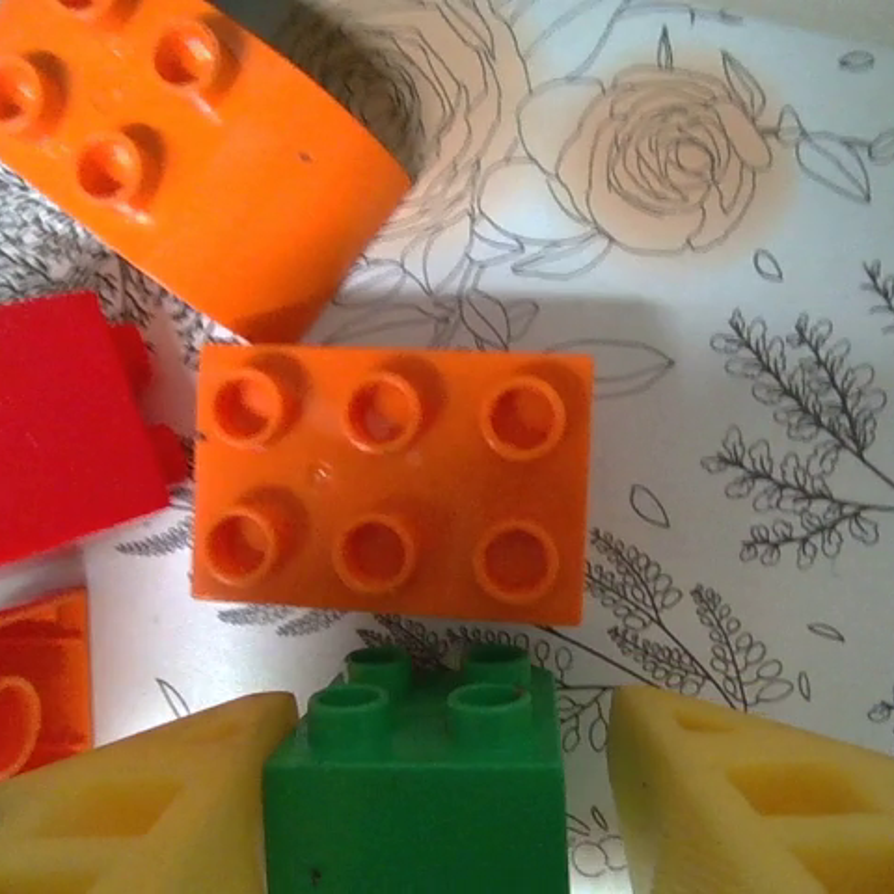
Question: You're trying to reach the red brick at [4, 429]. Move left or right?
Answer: left

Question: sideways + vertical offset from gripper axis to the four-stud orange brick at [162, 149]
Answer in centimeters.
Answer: left by 3.6 and up by 6.7

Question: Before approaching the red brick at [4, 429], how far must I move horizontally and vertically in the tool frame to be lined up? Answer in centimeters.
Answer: left by 5.6 and up by 3.6

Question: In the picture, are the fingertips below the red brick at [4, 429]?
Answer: yes

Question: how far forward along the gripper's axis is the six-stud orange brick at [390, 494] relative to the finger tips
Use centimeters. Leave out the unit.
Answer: 0.6

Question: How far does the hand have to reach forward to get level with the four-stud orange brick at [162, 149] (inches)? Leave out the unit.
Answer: 1.0

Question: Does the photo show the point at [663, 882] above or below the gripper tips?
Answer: below

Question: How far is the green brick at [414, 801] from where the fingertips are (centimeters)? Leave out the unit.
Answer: 2.1

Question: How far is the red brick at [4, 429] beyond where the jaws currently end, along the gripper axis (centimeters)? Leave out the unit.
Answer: 1.3

